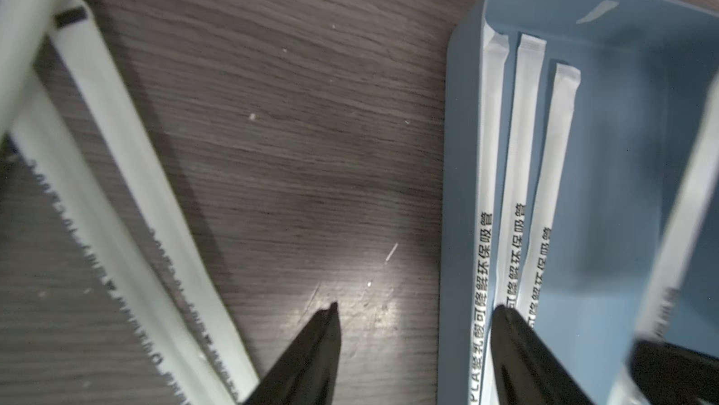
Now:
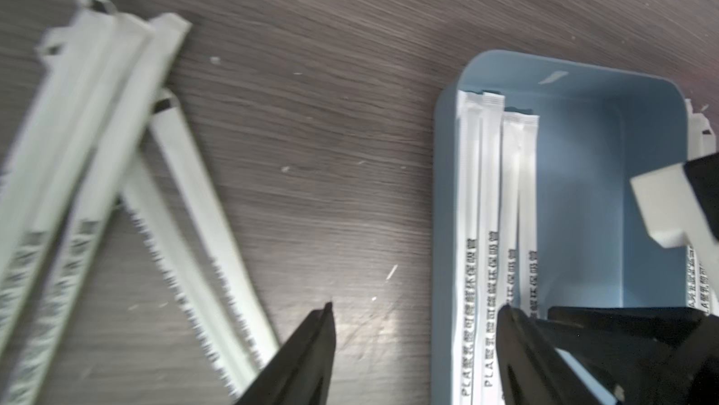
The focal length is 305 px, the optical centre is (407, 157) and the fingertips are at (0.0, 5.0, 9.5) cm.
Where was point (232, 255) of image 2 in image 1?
[179, 227]
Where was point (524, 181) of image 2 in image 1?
[557, 146]
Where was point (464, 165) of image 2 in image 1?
[484, 122]
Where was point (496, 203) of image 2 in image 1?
[524, 171]
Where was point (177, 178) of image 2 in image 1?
[96, 120]
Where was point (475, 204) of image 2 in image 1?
[497, 171]
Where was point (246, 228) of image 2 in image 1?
[200, 193]
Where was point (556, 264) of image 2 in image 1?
[586, 249]
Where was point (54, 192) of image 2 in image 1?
out of view
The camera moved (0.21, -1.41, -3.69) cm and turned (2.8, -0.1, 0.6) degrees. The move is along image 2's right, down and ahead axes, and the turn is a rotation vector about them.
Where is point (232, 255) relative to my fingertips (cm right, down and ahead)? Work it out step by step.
Match in image 1: (179, 227)
Lens distortion: small
Without the rotation = (179, 227) rotated by (-2.8, 0.1, -0.6) degrees = (178, 245)
Disparity in x = 178 - 232 = -54 px
Pixels from centre = 178 - 407 = -229 px
Depth = (focal length · move right - pixels from centre · move ahead) / disparity = (305 · 0.21 - (-229) · (-3.69)) / (-54) = (64.05 - 845.01) / (-54) = -780.96 / (-54) = 14.5 cm
Right of the camera ≈ -8.3 cm
Down from the camera ≈ 4.4 cm
Offset = (right, down, depth) - fingertips = (-8.3, 4.4, 14.5) - (0.0, 5.0, 9.5) = (-8.3, -0.6, 5.0) cm
If I closed now, would that point be between the fingertips? no
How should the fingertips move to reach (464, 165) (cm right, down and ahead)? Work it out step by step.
Match in image 1: (484, 122)
Lens distortion: small
Without the rotation = (484, 122) rotated by (-2.8, 0.1, -0.6) degrees = (484, 136)
Disparity in y = 136 - 165 = -29 px
Pixels from centre = 136 - 157 = -21 px
Depth = (focal length · move down - pixels from centre · move ahead) / disparity = (305 · (-1.41) - (-21) · (-3.69)) / (-29) = (-430.05 - 77.49) / (-29) = -507.54 / (-29) = 17.5 cm
Right of the camera = (x - centre x) · depth / focal length = (464 - 407) · 17.5 / 305 = 3.3 cm
Down from the camera = (y - centre y) · depth / focal length = (165 - 157) · 17.5 / 305 = 0.5 cm
Offset = (right, down, depth) - fingertips = (3.3, 0.5, 17.5) - (0.0, 5.0, 9.5) = (3.3, -4.5, 8.0) cm
If I closed now, would that point be between the fingertips? no
